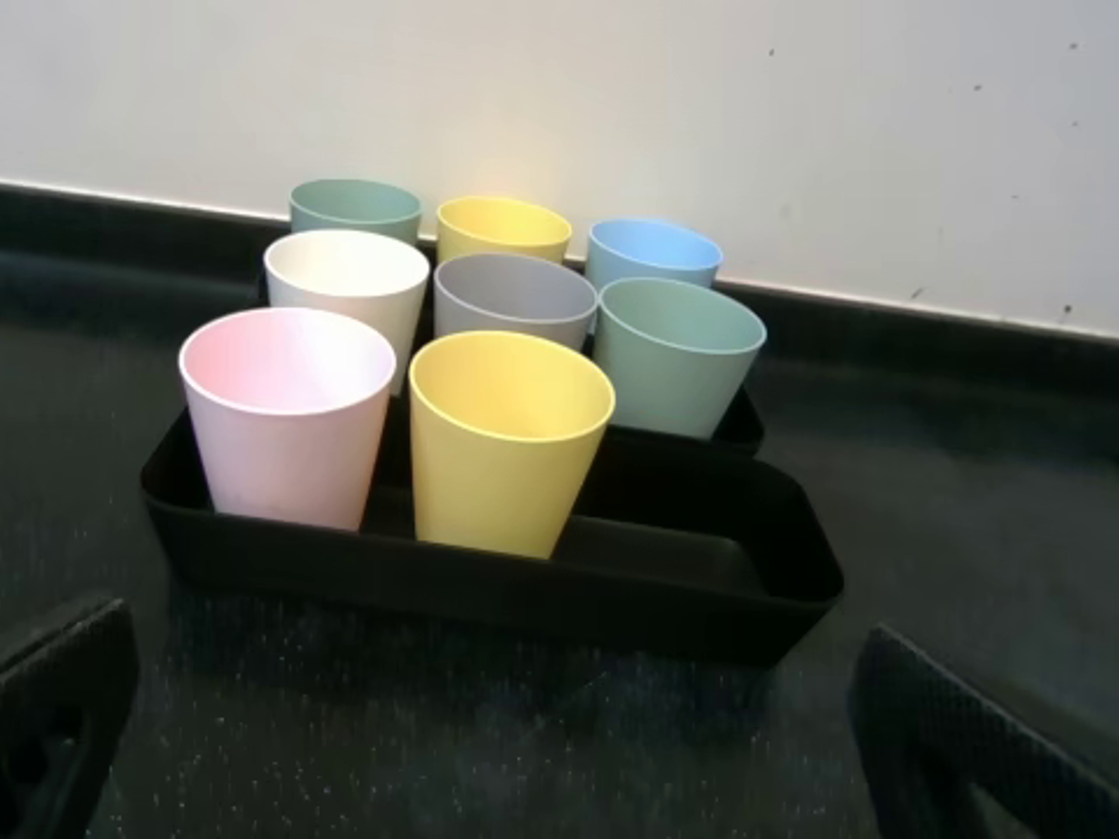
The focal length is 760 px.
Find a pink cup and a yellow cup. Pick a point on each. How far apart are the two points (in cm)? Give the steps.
Pink cup: pixel (287, 369), depth: about 31.1 cm
Yellow cup: pixel (514, 397), depth: about 31.6 cm
Gap across the image: about 9.4 cm
Depth gap = 31.6 - 31.1 = 0.5 cm
Straight-line distance = sqrt(gap across the image^2 + depth gap^2) = sqrt(9.4^2 + 0.5^2) = 9.4 cm
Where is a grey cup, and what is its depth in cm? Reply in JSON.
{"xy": [504, 292], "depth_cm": 38.9}
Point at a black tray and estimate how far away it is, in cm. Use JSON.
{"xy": [737, 597], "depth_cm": 26.4}
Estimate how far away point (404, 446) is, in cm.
34.6
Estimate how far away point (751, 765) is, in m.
0.257
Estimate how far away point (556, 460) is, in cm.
25.8
